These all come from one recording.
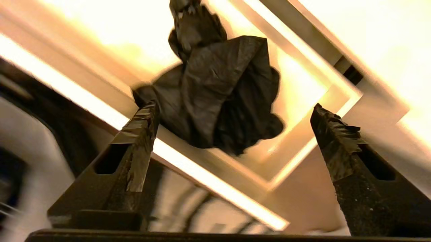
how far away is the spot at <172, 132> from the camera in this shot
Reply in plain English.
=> The camera sees the spot at <172, 132> at a depth of 32 centimetres.
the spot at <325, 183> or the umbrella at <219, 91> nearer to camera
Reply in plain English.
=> Checking the spot at <325, 183> against the umbrella at <219, 91>, the one with less depth is the umbrella at <219, 91>.
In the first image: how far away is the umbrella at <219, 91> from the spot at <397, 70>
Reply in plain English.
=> Measured in 3D, the distance from the spot at <397, 70> to the umbrella at <219, 91> is 20 centimetres.
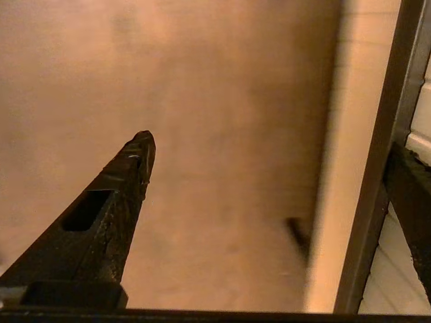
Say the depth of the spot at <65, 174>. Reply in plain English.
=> From the viewpoint of this photo, the spot at <65, 174> is 41 centimetres away.
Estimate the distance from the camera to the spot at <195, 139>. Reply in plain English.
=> The camera sees the spot at <195, 139> at a depth of 40 centimetres.
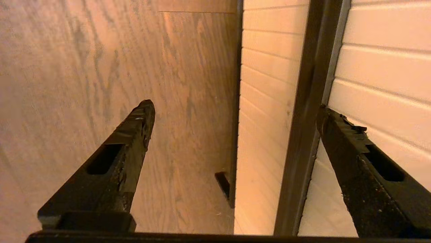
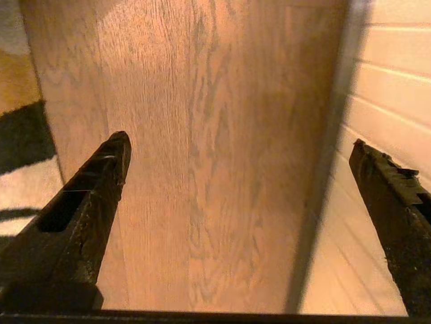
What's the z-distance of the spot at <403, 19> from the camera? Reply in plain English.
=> Judging by eye, the spot at <403, 19> is 31 centimetres from the camera.
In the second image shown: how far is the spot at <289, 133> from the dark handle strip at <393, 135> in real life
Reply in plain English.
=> Measured point to point, the dark handle strip at <393, 135> and the spot at <289, 133> are 23 centimetres apart.
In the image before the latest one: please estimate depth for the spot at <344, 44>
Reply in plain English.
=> The image puts the spot at <344, 44> at a depth of 13 centimetres.
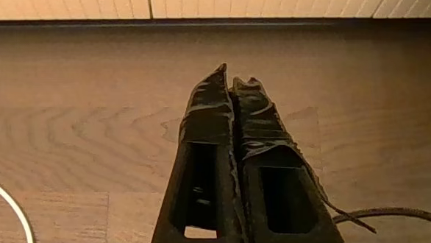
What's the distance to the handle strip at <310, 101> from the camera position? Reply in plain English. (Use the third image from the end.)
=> The image puts the handle strip at <310, 101> at a depth of 15 centimetres.
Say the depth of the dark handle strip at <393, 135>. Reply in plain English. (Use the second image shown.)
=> Relative to the camera, the dark handle strip at <393, 135> sits at a depth of 18 centimetres.
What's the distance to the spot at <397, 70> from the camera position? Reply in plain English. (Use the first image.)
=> The spot at <397, 70> is at a depth of 23 centimetres.
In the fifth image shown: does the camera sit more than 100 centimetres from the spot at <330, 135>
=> no
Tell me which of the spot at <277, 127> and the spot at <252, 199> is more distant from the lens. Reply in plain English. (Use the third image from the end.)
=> Ranking the spot at <277, 127> and the spot at <252, 199> by depth, the farther comes out as the spot at <252, 199>.
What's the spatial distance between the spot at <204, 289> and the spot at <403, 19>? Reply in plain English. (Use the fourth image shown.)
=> The Euclidean distance from the spot at <204, 289> to the spot at <403, 19> measures 60 centimetres.
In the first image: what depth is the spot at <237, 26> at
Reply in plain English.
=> Judging by eye, the spot at <237, 26> is 34 centimetres from the camera.
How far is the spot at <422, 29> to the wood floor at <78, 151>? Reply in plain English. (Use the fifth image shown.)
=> As the crow flies, the spot at <422, 29> to the wood floor at <78, 151> is 60 centimetres.
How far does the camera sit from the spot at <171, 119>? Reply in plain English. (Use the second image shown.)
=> In camera coordinates, the spot at <171, 119> has a depth of 39 centimetres.
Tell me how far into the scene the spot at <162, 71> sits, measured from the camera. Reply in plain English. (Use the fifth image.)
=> The scene depth at the spot at <162, 71> is 77 centimetres.
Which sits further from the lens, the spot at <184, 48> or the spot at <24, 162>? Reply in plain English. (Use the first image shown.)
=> From the camera's viewpoint, the farther of the spot at <24, 162> and the spot at <184, 48> is the spot at <24, 162>.
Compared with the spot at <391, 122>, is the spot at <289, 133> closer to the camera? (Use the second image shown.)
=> no
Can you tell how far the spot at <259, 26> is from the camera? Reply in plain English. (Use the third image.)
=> Measured from the camera, the spot at <259, 26> is 23 centimetres away.
